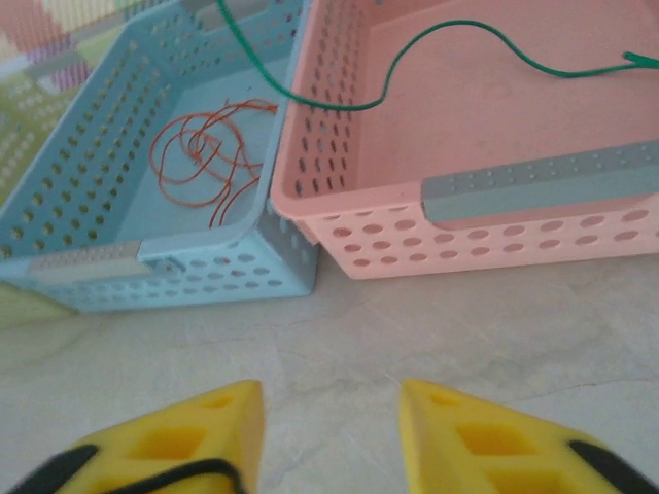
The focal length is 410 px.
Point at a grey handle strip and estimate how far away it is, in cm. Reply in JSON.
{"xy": [623, 172], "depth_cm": 12.3}
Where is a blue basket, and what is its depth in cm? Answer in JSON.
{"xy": [56, 228], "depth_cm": 29.5}
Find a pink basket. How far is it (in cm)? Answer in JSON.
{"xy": [465, 110], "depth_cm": 27.2}
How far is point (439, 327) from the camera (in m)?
0.203
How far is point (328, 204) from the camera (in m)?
0.161
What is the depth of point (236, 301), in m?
0.257
